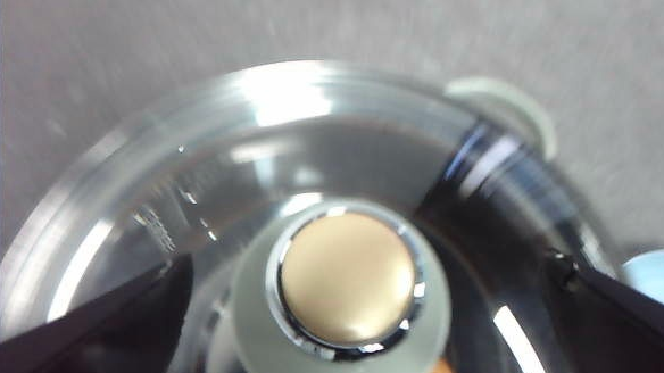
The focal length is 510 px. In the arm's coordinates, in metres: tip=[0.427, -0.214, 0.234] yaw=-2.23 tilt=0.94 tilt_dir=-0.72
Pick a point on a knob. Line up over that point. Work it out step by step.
Knob: pixel (343, 311)
Where the gripper would land: (363, 293)
Gap right in the picture ≈ -0.005 m
Gap up in the picture ≈ -0.005 m
Picture right, in the arm's axes = (cos(yaw), sin(yaw)) = (cos(-2.23), sin(-2.23)) = (-0.612, -0.790)
Picture up, in the arm's axes = (-sin(yaw), cos(yaw)) = (0.790, -0.612)
Move = gap right · picture right + gap up · picture up = -0.005 · (-0.612, -0.790) + (-0.005) · (0.790, -0.612) = (-0.001, 0.007) m
Goal = tip + move = (0.427, -0.214) + (-0.001, 0.007) = (0.426, -0.207) m
Distance to move = √((-0.001)² + 0.007²) = 0.007 m
Lined up to begin with (within 0.02 m)? 0.007 < 0.02, so yes
